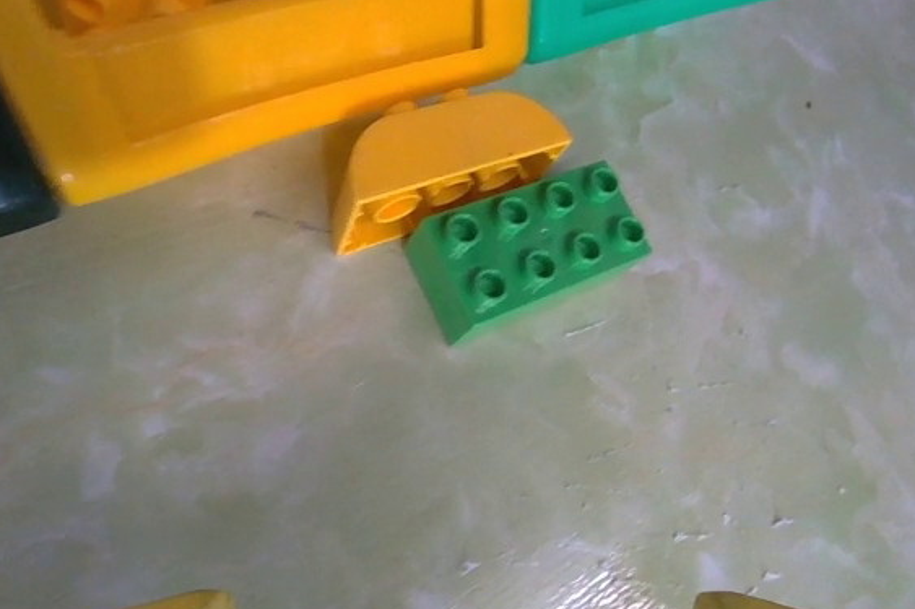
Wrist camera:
Query: The green two-by-four brick seen at [537, 250] remains still. In the picture, must the yellow bin seen at [260, 85] travel down or up to get to it?
Result: down
Query: With respect to the green two-by-four brick seen at [537, 250], what is the relative position of the curved yellow brick seen at [439, 166] along the camera's left/right, up/down and forward/back axes? (in mm) A rough figure will do. Use signs: + is right and down and forward.
Result: -25, -18, -14
Query: Where the green two-by-four brick seen at [537, 250] is the reference, is the yellow bin seen at [260, 85] right or left of it in the photo?
Result: left
